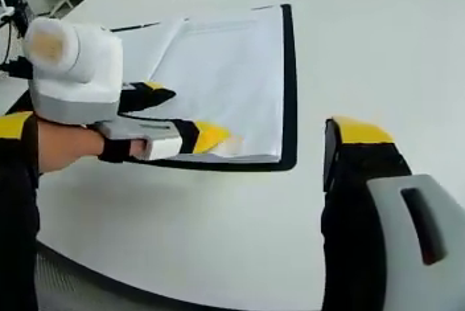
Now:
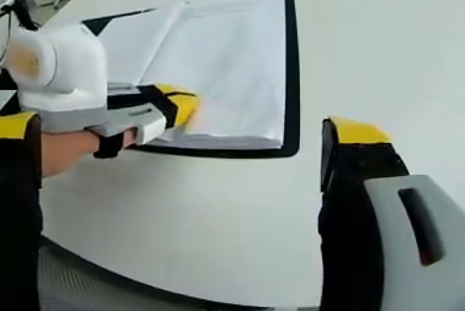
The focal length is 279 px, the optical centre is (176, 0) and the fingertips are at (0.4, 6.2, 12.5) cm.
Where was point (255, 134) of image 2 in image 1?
[254, 149]
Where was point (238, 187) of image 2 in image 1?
[238, 199]
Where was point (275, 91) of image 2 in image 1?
[274, 108]
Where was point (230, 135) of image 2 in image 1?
[230, 150]
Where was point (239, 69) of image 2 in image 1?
[239, 86]
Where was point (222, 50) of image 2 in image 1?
[222, 68]
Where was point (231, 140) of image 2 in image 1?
[231, 155]
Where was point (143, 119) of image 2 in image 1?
[155, 133]
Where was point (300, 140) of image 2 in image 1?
[297, 155]
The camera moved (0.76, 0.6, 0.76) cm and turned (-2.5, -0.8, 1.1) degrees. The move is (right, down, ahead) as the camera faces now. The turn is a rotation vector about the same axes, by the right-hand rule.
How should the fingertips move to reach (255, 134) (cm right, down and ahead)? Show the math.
Match in image 1: (254, 149)
Lens distortion: too large to triangulate
Depth by eye ≈ 22.4 cm
Right of the camera ≈ 7.1 cm
Down from the camera ≈ 12.1 cm
From the fingertips = (right, down, depth) − fingertips = (7.1, 12.1, 22.4) − (0.4, 6.2, 12.5) = (6.7, 5.9, 9.9) cm
Is that point where the fingertips would close? no
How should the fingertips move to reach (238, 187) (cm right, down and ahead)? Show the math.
Match in image 1: (238, 199)
Lens distortion: too large to triangulate
Depth by eye ≈ 19.6 cm
Right of the camera ≈ 5.3 cm
Down from the camera ≈ 16.0 cm
From the fingertips = (right, down, depth) − fingertips = (5.3, 16.0, 19.6) − (0.4, 6.2, 12.5) = (4.9, 9.8, 7.1) cm
Is that point where the fingertips would close? no
